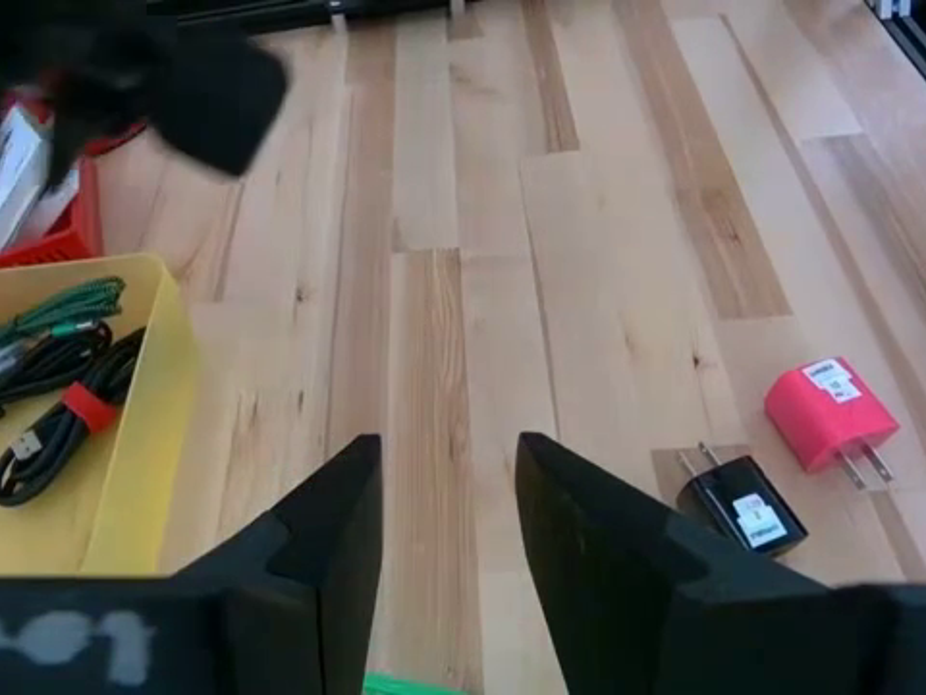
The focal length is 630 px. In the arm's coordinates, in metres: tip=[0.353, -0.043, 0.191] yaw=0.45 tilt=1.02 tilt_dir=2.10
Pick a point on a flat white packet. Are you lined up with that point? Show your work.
Flat white packet: pixel (14, 161)
Where the gripper would land if lowered straight down: (485, 683)
Error right in the image ≈ -0.270 m
Error up in the image ≈ 0.283 m
Image right, in the arm's axes = (cos(yaw), sin(yaw)) = (cos(0.45), sin(0.45)) = (0.900, 0.435)
Image up, in the arm's axes = (-sin(yaw), cos(yaw)) = (-0.435, 0.900)
Move = error right × image right + error up × image up = -0.270 × (0.900, 0.435) + 0.283 × (-0.435, 0.900) = (-0.366, 0.137) m
Goal = tip + move = (0.353, -0.043) + (-0.366, 0.137) = (-0.013, 0.094) m
Distance to move = √((-0.366)² + 0.137²) = 0.391 m
Lined up (within 0.02 m)? 0.391 ≥ 0.02, so no
